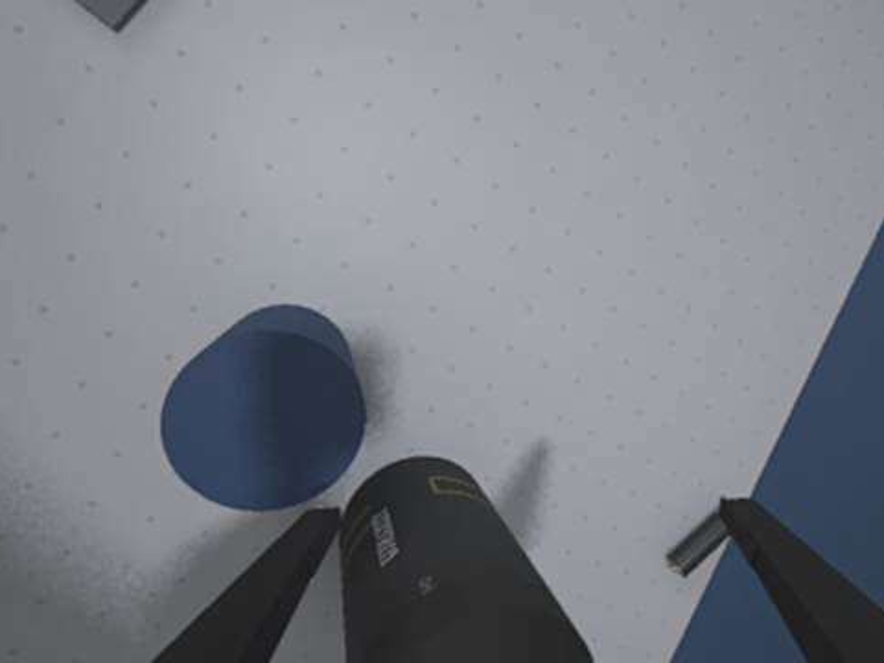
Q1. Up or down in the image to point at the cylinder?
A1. up

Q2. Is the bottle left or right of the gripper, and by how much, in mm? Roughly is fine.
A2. left 24 mm

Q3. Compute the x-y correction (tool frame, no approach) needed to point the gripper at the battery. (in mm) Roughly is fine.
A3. right 98 mm and down 121 mm

